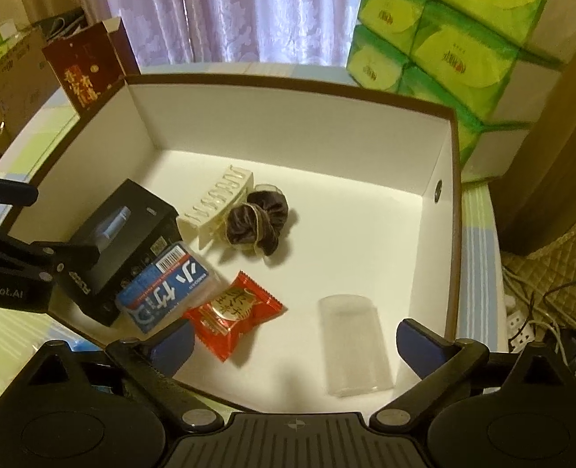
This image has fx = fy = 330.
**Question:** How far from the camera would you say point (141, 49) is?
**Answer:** 128.8 cm

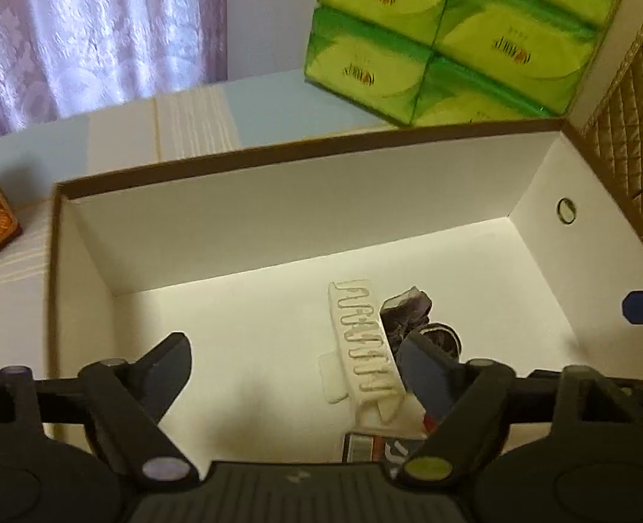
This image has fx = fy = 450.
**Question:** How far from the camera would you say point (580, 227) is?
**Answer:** 29.9 cm

